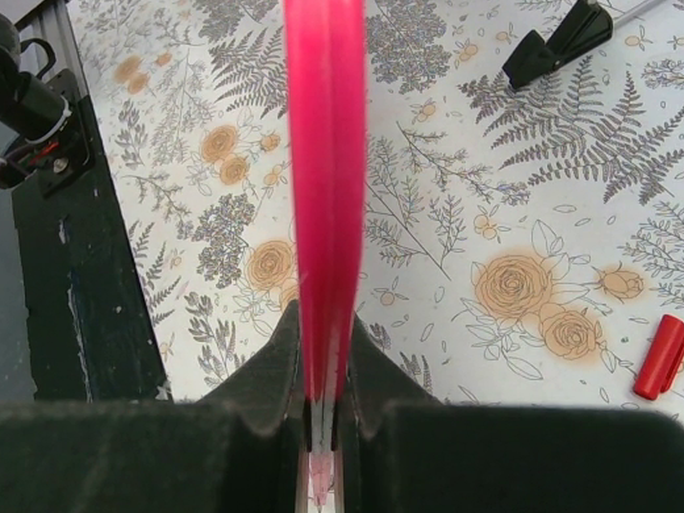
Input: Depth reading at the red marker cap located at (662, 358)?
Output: 254 millimeters
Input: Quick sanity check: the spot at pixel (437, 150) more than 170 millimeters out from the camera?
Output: yes
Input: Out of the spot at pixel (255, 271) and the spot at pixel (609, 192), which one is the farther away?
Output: the spot at pixel (255, 271)
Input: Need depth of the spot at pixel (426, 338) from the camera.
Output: 311 millimeters
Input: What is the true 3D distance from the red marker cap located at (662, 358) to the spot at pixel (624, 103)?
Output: 164 millimeters
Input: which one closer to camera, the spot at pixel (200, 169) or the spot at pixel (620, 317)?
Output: the spot at pixel (620, 317)
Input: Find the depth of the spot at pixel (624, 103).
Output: 325 millimeters
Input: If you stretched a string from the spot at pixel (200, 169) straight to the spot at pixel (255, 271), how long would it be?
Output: 131 millimeters
